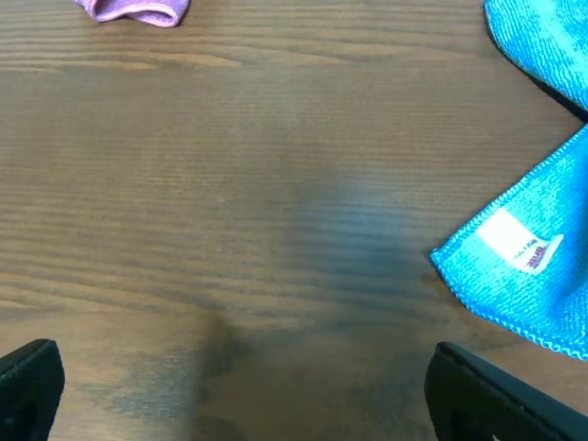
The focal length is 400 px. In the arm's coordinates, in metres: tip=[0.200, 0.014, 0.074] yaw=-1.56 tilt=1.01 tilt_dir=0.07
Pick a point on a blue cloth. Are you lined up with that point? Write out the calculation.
Blue cloth: at (549, 289)
Where the gripper would land if lowered straight down: (255, 405)
Offset right in the image ~ 0.137 m
Offset up in the image ~ 0.049 m
Image right, in the arm's axes = (cos(yaw), sin(yaw)) = (cos(-1.56), sin(-1.56)) = (0.011, -1.000)
Image up, in the arm's axes = (-sin(yaw), cos(yaw)) = (1.000, 0.011)
Move = offset right * image right + offset up * image up = 0.137 * (0.011, -1.000) + 0.049 * (1.000, 0.011) = (0.051, -0.136) m
Target = tip + move = (0.200, 0.014) + (0.051, -0.136) = (0.251, -0.122) m
Length of the move = sqrt(0.051**2 + (-0.136)**2) = 0.145 m
Lined up (within 0.02 m)? 0.145 >= 0.02, so no
